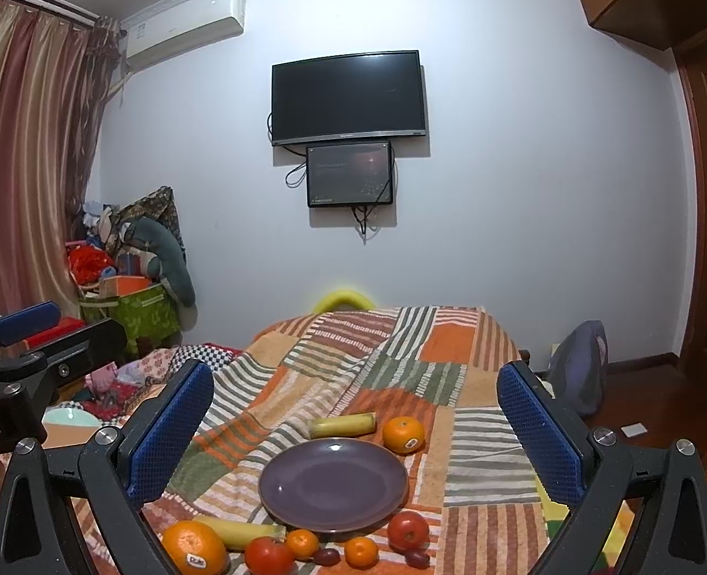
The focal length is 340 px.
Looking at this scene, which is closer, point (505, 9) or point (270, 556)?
point (270, 556)

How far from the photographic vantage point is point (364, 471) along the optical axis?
0.422 meters

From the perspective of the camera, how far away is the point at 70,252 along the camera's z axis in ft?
4.618

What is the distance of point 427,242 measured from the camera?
1.525m

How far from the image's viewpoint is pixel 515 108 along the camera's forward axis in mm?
1310

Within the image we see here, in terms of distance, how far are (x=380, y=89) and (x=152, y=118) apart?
1361 millimetres

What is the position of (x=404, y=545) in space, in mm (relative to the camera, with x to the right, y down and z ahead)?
(52, 268, 272)

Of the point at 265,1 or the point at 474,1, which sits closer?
the point at 474,1

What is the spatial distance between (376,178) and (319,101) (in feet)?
1.504

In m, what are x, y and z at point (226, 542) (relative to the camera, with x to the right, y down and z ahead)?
(-0.136, 0.278, 0.270)

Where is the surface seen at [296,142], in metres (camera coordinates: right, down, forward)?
(-0.264, -0.666, 1.442)

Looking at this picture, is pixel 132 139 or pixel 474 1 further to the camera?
pixel 132 139

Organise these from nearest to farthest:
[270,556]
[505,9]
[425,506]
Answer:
1. [270,556]
2. [425,506]
3. [505,9]

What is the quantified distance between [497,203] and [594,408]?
1087mm

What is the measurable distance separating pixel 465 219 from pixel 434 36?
93.6 centimetres

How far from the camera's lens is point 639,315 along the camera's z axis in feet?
4.663

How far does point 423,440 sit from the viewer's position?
461 millimetres

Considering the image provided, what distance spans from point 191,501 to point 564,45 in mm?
2185

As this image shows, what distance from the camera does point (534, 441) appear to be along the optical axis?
3.37 inches

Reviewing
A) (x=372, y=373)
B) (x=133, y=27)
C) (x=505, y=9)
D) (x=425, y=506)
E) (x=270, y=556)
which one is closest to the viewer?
(x=270, y=556)

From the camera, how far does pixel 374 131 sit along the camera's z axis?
1.383m

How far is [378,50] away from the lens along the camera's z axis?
4.402ft

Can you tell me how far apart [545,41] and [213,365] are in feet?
6.928
